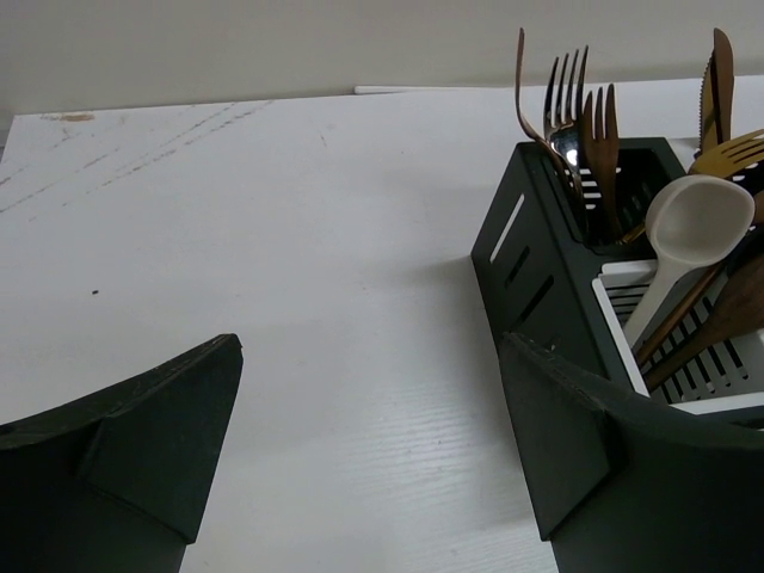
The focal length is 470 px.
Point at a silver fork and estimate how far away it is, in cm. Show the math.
Location: (561, 119)
Opposite edges: (543, 122), (578, 123)
Size in pixels = √((578 - 543)² + (123 - 122)²) = 35 px
True size ≈ 2.2 cm
Distance from the camera = focal length × true size / size in pixels = 470 × 2.2 / 35 = 29.5 cm
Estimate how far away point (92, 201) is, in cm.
40.6
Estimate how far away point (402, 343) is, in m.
0.365
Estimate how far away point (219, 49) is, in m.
0.436
